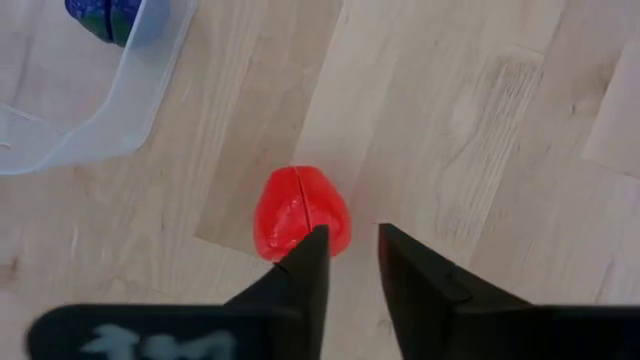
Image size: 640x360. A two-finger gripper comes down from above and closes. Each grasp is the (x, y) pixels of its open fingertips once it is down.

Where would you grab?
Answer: [[91, 96], [142, 126]]

